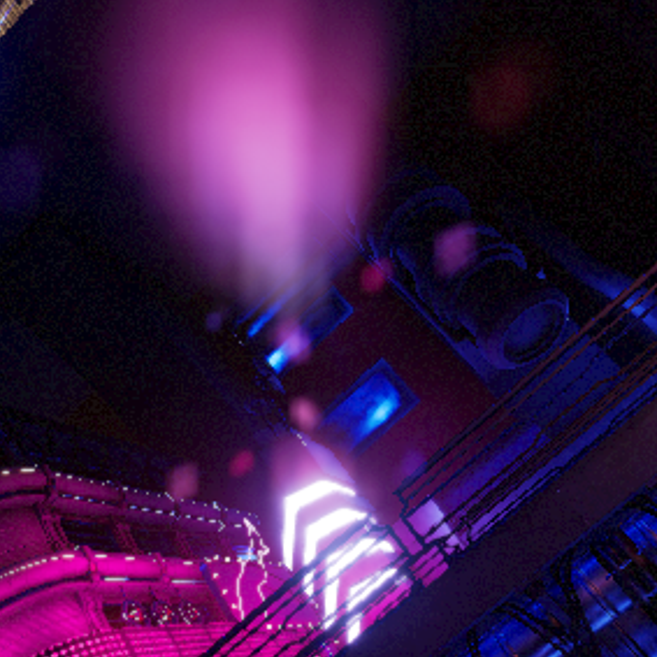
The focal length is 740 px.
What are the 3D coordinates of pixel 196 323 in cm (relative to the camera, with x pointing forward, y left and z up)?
(7437, 1346, 27)

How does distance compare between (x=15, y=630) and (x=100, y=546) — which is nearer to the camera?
(x=15, y=630)

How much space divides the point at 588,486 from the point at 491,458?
47.6m

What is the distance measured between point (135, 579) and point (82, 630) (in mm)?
4640

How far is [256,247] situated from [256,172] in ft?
28.1

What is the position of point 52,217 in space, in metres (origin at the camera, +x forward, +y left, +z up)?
(61.75, 23.12, 9.09)

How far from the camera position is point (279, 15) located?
59905 millimetres

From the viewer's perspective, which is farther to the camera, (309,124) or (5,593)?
(309,124)

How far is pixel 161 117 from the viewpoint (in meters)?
62.2

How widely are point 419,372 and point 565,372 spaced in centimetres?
1110

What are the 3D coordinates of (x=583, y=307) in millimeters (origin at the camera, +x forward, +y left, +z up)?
(62845, -21014, 1514)

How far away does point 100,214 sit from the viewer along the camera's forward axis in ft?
214

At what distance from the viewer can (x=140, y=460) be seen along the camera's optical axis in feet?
181

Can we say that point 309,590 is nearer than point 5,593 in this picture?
No

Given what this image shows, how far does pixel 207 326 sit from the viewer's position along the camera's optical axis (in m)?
77.8

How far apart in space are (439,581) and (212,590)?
96.3 ft

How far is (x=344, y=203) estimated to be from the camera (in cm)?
6173

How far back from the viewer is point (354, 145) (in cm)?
6139

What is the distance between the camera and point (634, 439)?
8751 mm

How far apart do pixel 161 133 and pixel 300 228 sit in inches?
570

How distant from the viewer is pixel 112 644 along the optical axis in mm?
26300

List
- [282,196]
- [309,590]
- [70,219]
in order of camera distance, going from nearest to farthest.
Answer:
[309,590] → [70,219] → [282,196]

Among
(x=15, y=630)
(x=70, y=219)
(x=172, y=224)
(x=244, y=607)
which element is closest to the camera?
(x=15, y=630)
